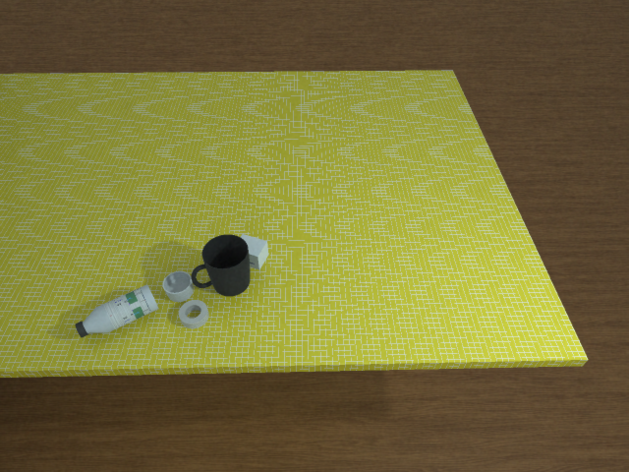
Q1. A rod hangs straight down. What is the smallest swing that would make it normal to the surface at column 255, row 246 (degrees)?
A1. 0

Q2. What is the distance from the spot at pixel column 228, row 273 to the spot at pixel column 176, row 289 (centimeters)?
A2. 14.7

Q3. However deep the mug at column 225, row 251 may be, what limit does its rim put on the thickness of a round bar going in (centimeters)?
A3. 9.1

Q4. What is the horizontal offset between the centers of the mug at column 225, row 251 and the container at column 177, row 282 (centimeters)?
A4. 11.0

